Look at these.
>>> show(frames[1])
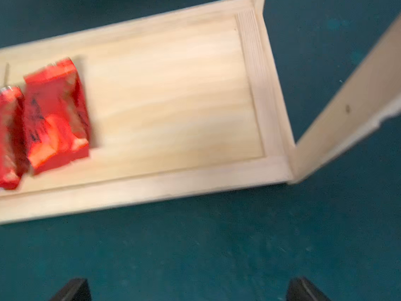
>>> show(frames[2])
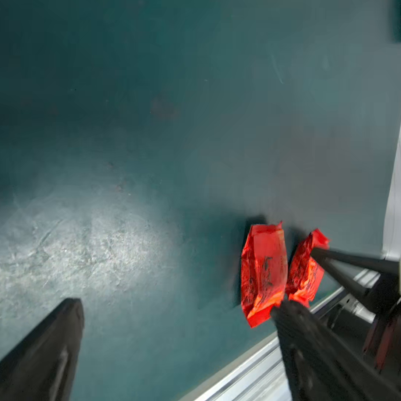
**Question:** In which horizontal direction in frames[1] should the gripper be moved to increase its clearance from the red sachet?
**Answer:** right

